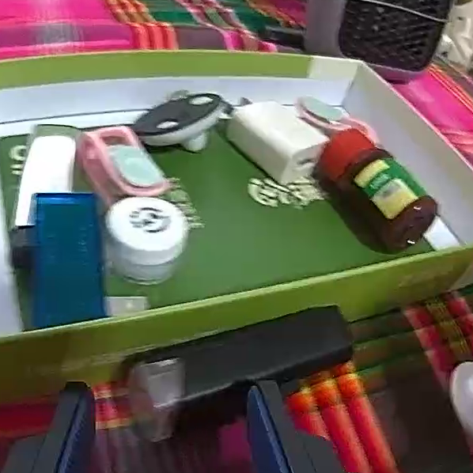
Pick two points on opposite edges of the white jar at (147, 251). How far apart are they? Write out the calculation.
Actual size ≈ 3.0 cm
Edge pixels: (147, 197), (147, 284)
Size in pixels = 284 - 197 = 87 px
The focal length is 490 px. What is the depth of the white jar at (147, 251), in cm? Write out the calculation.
Distance = focal length * actual size / size in pixels = 490 * 3.0 / 87 = 16.9 cm
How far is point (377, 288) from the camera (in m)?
0.157
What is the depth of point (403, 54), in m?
0.305
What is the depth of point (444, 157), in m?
0.218
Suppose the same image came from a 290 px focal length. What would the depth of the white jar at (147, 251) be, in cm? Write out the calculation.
Distance = focal length * actual size / size in pixels = 290 * 3.0 / 87 = 10.0 cm
